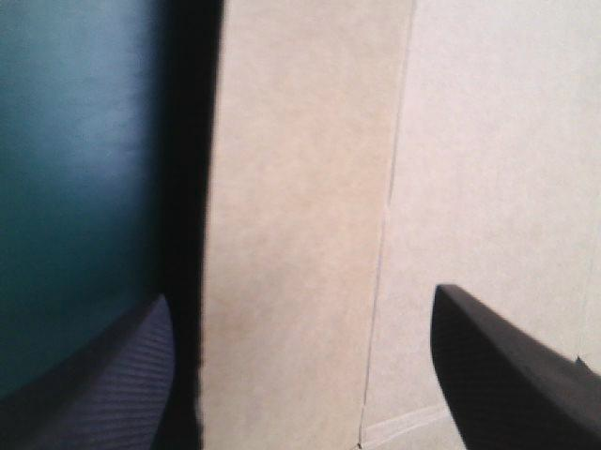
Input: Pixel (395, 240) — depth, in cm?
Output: 21.8 cm
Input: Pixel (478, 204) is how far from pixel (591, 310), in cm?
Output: 15.4 cm
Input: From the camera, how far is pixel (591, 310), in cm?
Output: 32.4 cm
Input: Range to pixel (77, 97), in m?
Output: 0.140 m
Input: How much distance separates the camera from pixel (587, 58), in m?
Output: 0.273 m
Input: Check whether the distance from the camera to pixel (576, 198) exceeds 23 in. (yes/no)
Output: no
